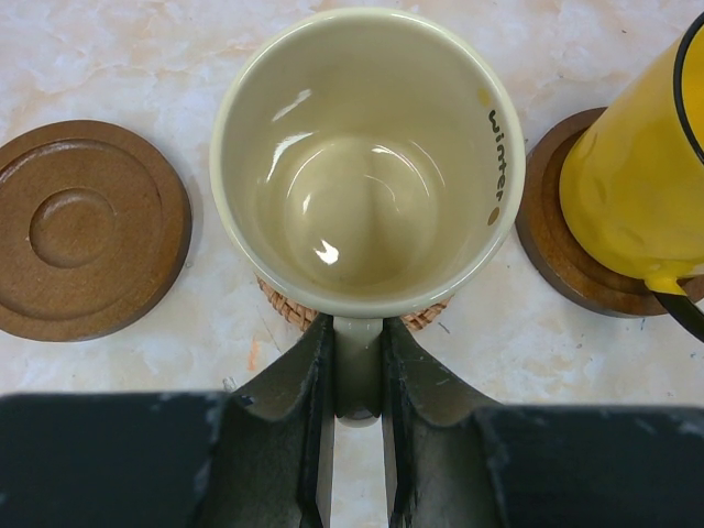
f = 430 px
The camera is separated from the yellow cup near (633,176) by 0.155 metres.
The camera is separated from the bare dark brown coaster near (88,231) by 0.206 metres.
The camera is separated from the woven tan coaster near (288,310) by 0.204 metres.
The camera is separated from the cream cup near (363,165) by 0.140 metres.
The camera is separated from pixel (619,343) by 0.208 metres.
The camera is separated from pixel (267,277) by 0.097 metres.
